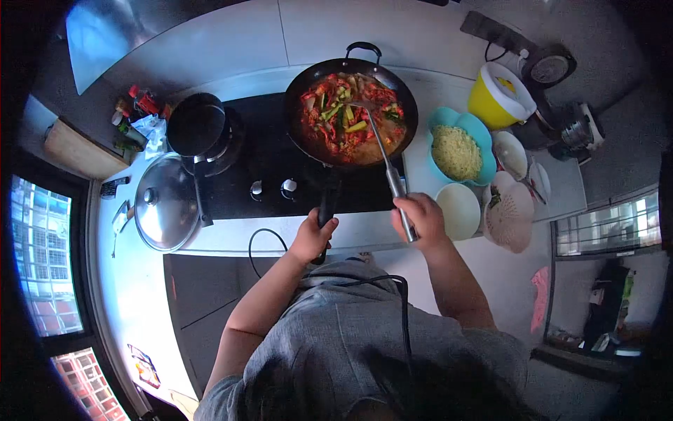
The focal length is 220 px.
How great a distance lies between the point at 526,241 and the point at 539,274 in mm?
1500

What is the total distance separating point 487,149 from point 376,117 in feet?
1.24

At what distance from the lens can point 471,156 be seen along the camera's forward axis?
22.33 inches

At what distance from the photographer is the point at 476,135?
593 millimetres

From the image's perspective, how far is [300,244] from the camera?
38.9cm

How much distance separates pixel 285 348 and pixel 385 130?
0.48 metres

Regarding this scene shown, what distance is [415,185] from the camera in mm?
564

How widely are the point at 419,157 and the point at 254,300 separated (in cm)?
52.1

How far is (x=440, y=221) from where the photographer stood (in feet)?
1.07

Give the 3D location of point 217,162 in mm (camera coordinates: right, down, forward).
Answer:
(-362, -111, 538)

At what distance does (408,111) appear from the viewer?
19.88 inches

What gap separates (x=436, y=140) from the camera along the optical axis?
24.08 inches

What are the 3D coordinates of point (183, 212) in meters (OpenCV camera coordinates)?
(-0.482, 0.033, 0.520)

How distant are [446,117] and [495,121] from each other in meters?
0.18

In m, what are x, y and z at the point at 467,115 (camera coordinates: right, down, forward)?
(0.424, -0.292, 0.614)

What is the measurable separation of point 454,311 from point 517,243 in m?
0.38

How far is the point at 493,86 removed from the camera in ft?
1.55

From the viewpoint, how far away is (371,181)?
17.93 inches
